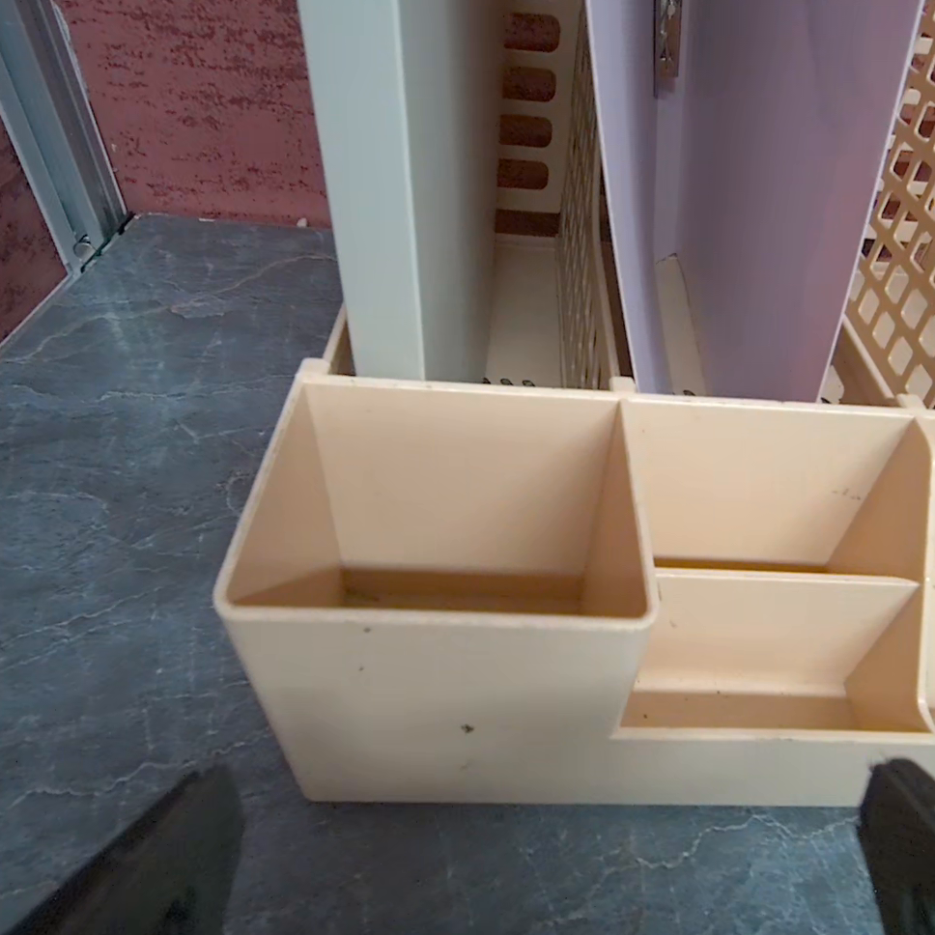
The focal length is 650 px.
Lateral offset, tool tip to the tall beige plastic file rack @ <464, 703>?
Answer: 0.019 m to the left, more or less.
At what distance from the camera does the tall beige plastic file rack @ <464, 703> appear?
Answer: Somewhere near 0.142 m.
